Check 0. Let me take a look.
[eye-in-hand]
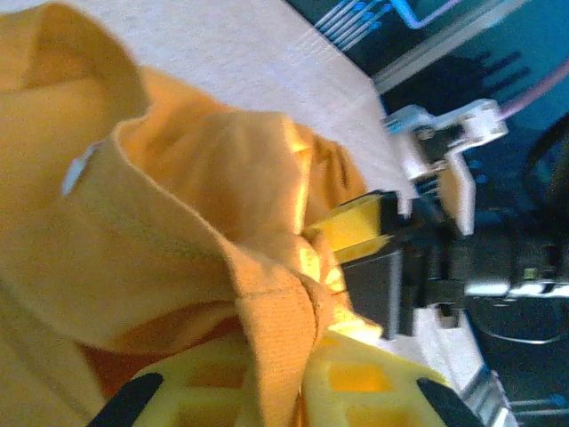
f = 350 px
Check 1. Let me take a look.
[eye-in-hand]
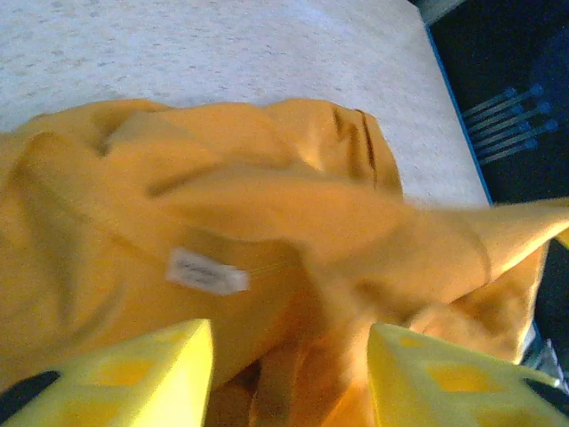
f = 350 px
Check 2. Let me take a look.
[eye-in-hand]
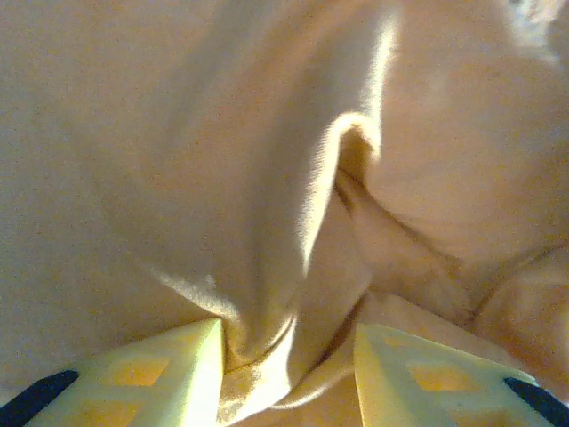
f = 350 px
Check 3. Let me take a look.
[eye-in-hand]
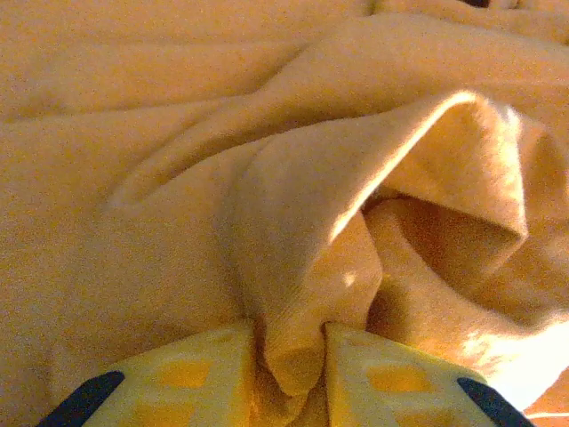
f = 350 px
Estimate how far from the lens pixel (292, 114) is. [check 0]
About 46.5 centimetres.
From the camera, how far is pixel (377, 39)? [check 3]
About 11.1 centimetres.
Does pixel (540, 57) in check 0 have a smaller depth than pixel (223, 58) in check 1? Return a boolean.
False
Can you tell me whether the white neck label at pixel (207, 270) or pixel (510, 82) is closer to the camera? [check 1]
The white neck label at pixel (207, 270).
